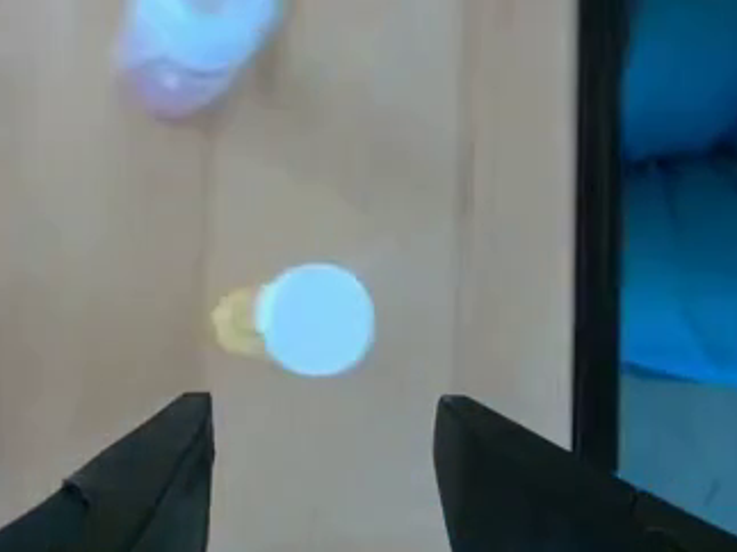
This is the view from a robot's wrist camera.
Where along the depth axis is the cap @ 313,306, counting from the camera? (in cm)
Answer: 16.4 cm
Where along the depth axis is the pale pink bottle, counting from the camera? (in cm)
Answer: 17.5 cm
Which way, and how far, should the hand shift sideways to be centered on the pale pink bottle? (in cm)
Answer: Left by 2.5 cm
